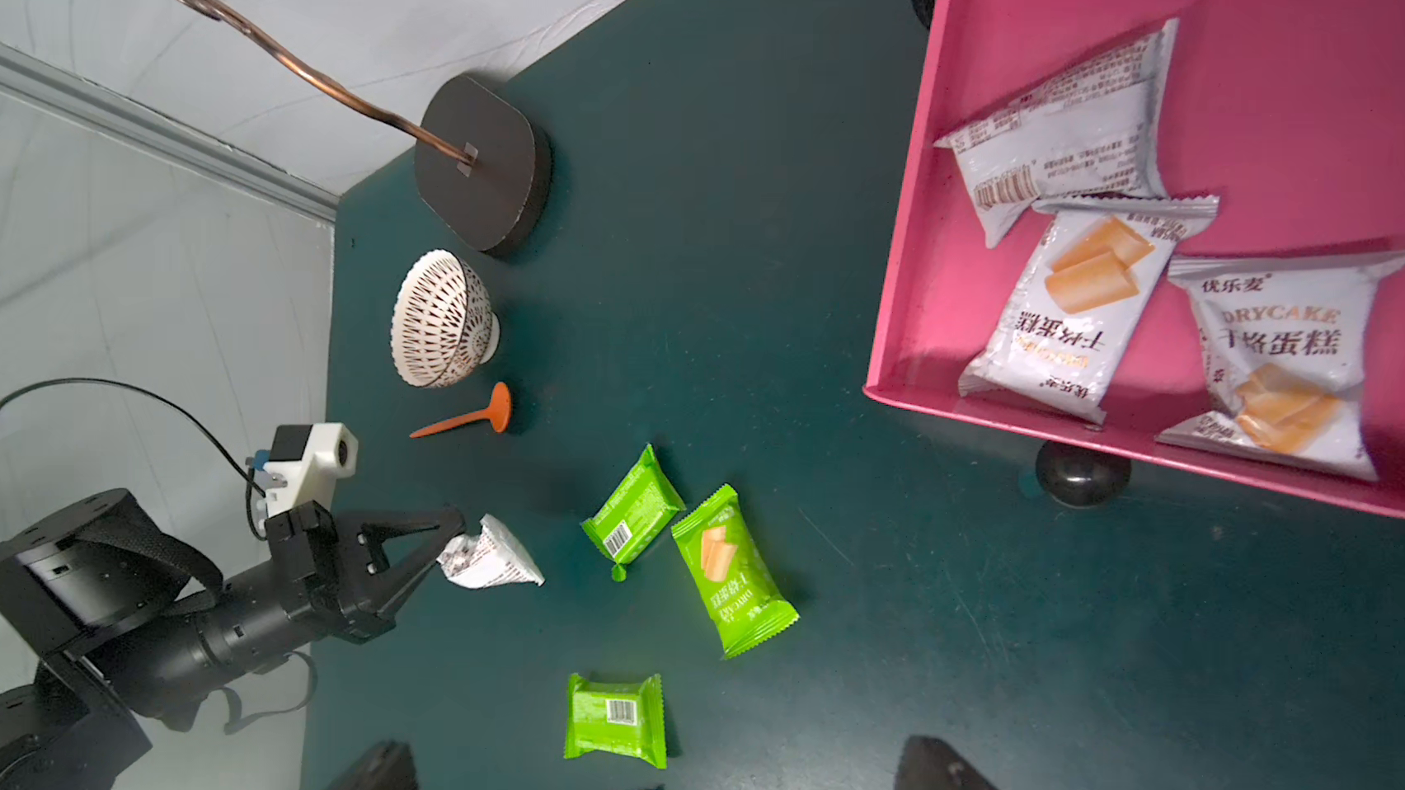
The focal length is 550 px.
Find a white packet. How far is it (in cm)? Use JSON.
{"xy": [489, 561], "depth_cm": 37.9}
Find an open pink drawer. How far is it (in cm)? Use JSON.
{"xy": [1294, 76], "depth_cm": 18.5}
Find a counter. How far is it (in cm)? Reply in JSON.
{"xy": [949, 665], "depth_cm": 27.8}
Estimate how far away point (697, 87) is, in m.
0.415
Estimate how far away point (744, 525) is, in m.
0.341
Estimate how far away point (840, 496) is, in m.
0.319
